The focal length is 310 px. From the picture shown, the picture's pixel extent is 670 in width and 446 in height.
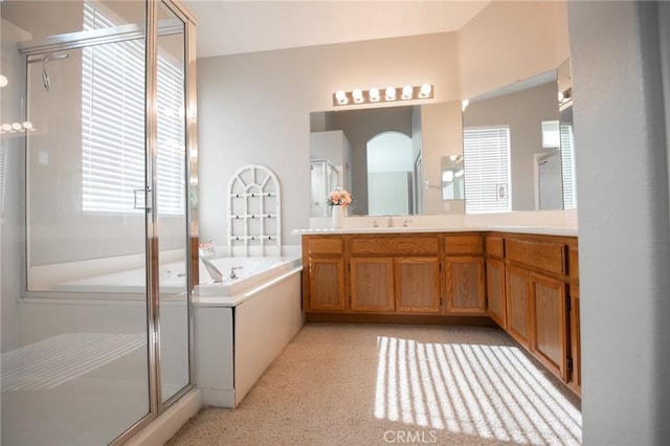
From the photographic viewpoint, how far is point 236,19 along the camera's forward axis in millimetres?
2895

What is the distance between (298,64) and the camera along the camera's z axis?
333cm

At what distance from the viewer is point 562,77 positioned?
228 centimetres

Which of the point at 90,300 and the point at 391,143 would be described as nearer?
the point at 90,300

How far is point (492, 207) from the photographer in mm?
2879

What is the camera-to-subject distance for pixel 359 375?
5.98 ft

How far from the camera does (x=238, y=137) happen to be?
3.42 metres

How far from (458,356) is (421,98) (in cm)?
238

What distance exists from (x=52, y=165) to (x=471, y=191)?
3.07 metres

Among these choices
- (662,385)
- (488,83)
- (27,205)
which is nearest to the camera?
(662,385)

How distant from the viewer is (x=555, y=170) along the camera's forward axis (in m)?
2.38

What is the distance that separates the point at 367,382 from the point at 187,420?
914 mm

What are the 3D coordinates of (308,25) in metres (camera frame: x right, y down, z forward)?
(-0.26, -1.90, 3.00)

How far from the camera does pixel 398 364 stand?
77.0 inches

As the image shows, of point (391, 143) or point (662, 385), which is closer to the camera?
point (662, 385)

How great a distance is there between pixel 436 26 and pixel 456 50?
0.31m

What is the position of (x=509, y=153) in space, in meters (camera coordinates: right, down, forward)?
(1.54, -0.61, 2.75)

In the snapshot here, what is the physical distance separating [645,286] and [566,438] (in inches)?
46.9

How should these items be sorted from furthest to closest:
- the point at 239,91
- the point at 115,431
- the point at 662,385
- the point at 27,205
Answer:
the point at 239,91 > the point at 27,205 > the point at 115,431 > the point at 662,385

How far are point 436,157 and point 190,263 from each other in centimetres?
242

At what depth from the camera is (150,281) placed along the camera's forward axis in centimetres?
144

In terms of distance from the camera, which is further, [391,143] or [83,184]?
[391,143]

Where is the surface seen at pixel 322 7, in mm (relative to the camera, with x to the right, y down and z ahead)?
(-107, -1916, 2771)
